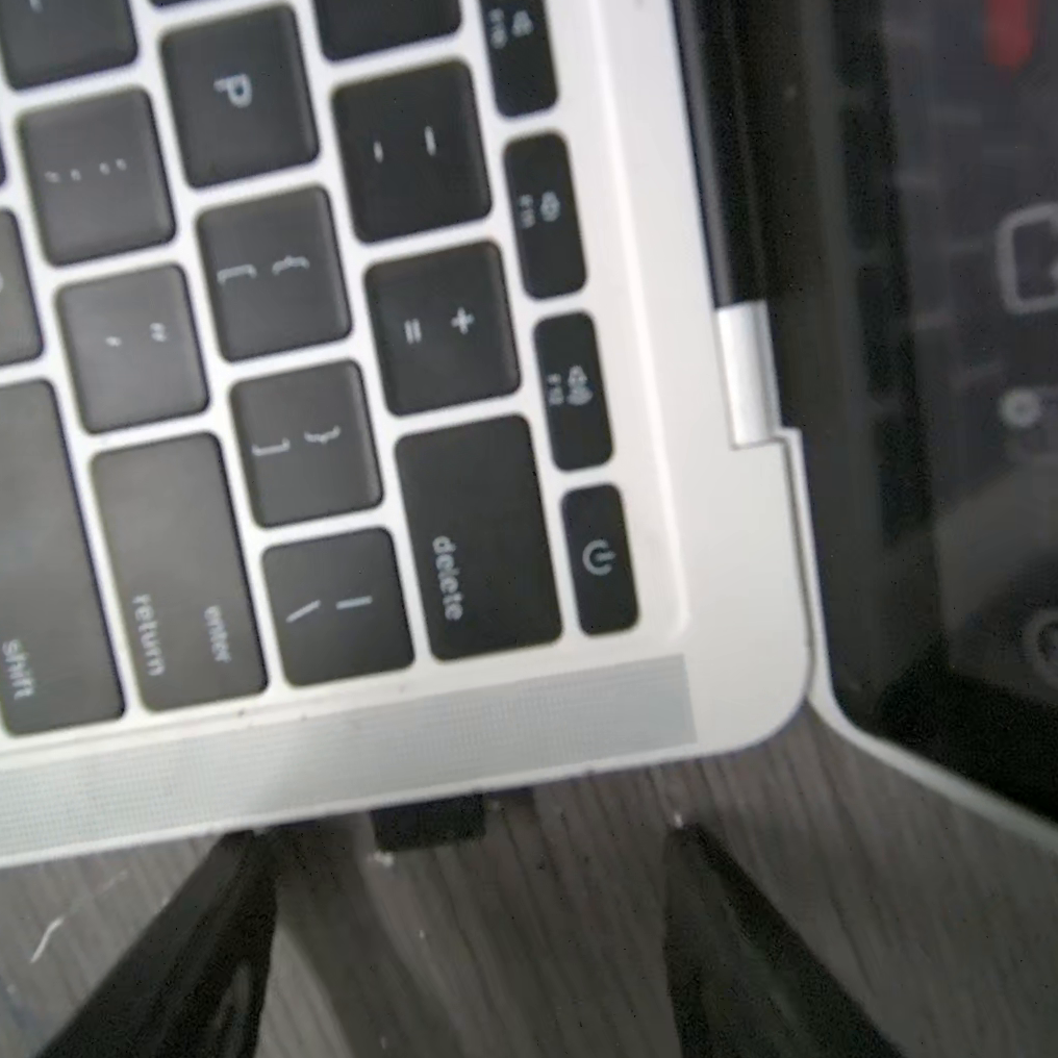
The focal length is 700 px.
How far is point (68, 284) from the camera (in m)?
0.083
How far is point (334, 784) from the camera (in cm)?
9.0
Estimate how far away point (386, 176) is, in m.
0.081
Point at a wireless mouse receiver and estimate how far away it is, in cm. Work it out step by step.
Location: (429, 822)
Endpoints: (374, 833), (486, 816)
Span in pixels = sqrt((486 - 374)^2 + (833 - 816)^2) = 113 px
True span ≈ 1.5 cm
Distance = focal length * true span / span in pixels = 700 * 1.5 / 113 = 9.3 cm
